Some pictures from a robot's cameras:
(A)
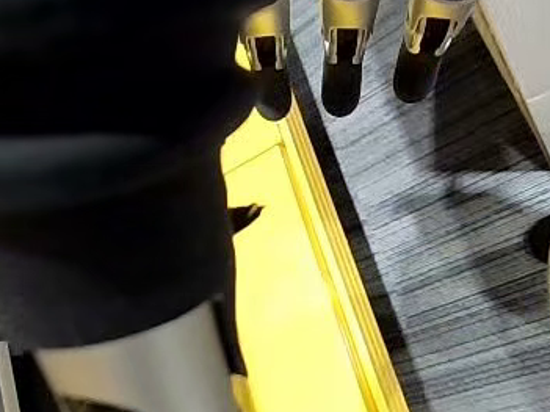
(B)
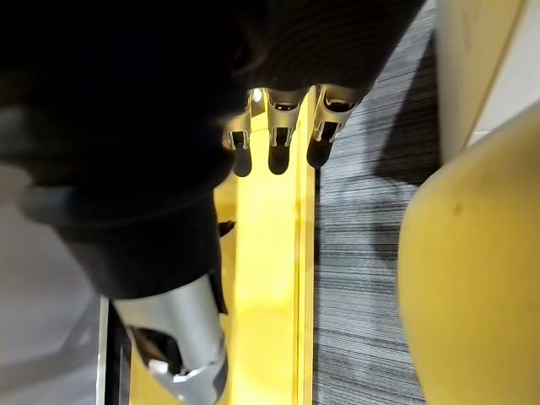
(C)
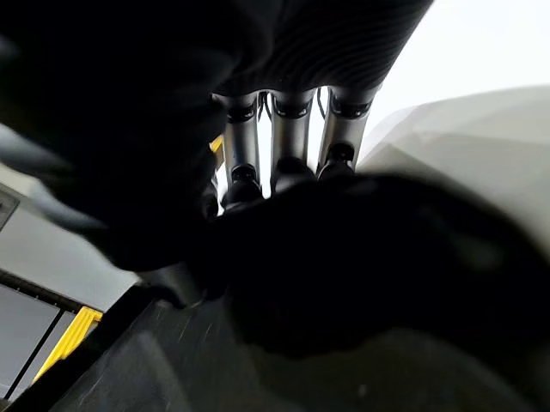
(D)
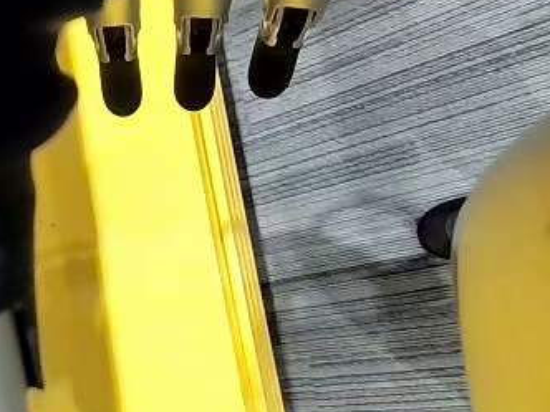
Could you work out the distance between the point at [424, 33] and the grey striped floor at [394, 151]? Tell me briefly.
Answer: Roughly 0.135m.
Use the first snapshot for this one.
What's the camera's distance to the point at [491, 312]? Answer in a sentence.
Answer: Its depth is about 0.572m.
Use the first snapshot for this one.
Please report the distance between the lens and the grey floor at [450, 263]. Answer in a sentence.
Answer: The camera is 0.597m from the grey floor at [450, 263].
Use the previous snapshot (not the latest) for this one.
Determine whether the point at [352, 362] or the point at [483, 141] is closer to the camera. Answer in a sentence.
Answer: That's the point at [352, 362].
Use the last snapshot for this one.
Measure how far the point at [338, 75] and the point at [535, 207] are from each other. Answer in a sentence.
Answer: It's about 0.523m.
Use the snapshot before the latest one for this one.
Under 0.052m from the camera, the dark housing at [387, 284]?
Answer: no
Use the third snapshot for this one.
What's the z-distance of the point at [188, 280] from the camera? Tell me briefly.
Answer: Roughly 0.074m from the viewpoint.
